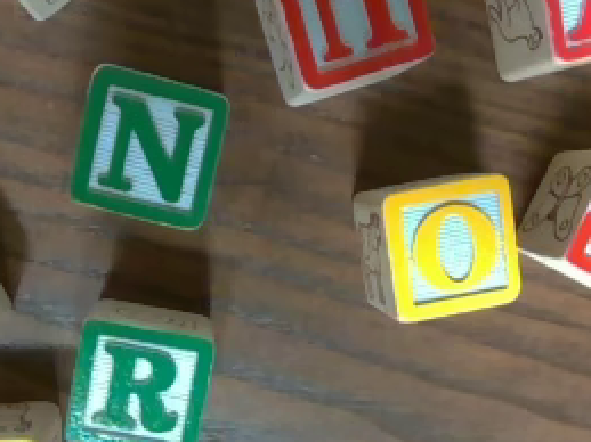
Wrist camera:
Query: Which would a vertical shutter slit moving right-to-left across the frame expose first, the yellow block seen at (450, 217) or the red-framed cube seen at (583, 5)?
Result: the red-framed cube
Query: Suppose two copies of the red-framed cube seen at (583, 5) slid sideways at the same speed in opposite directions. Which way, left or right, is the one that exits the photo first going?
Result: right
